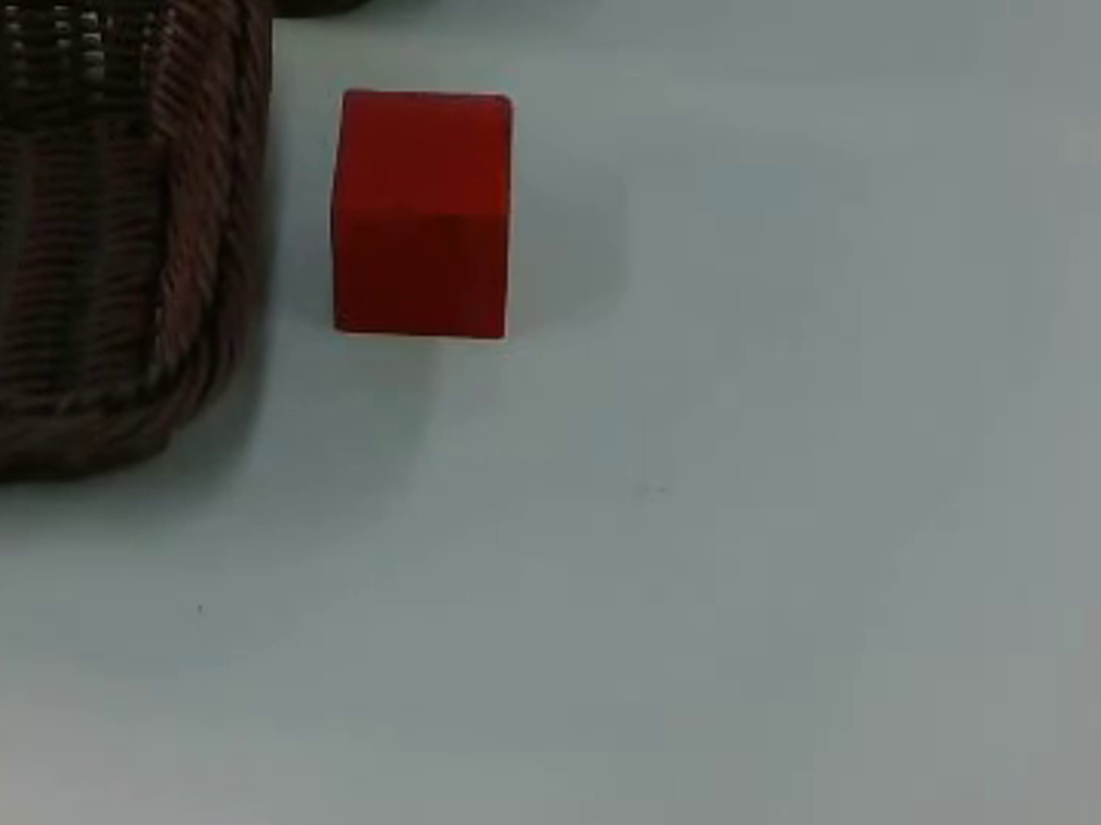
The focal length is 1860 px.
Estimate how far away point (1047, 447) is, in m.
0.493
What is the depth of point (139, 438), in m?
0.442
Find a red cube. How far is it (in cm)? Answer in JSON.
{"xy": [423, 157], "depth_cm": 49.8}
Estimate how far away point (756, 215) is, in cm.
55.3
